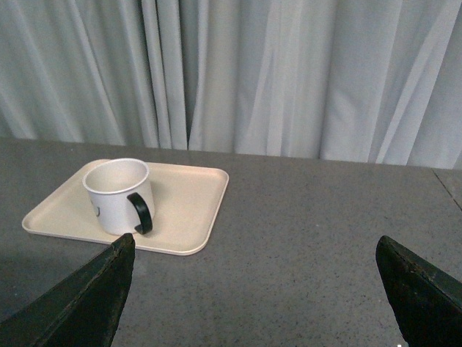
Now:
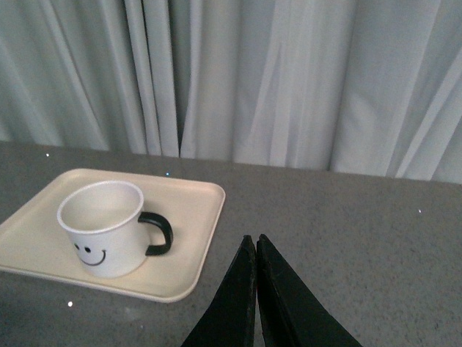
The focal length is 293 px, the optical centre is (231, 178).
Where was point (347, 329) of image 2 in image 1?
[329, 272]
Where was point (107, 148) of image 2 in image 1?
[124, 143]
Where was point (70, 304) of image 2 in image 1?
hidden
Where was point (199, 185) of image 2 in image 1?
[206, 172]
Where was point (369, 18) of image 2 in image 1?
[345, 28]
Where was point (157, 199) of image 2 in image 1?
[170, 183]
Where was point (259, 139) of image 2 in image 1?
[257, 132]
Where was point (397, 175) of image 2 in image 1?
[377, 161]
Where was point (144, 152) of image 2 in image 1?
[156, 146]
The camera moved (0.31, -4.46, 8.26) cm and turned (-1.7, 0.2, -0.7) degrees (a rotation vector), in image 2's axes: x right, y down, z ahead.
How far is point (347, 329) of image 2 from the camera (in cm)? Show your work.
Match in image 1: (329, 272)
Lens distortion: small
Corrected for the turn = (329, 272) rotated by (1.7, -0.2, 0.7) degrees = (326, 264)
Disparity in y = 264 − 329 = -65 px
Pixels from centre = 264 − 178 = 86 px
Depth = (focal length × move down − pixels from centre × move ahead) ÷ disparity = (293 × (-4.46) − 86 × 8.26) ÷ (-65) = (-1306.78 − 710.36) ÷ (-65) = -2017.14 ÷ (-65) = 31.0 cm
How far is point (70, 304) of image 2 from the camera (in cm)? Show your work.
Match in image 1: hidden, so can't triangulate
Depth ≈ 32.9 cm
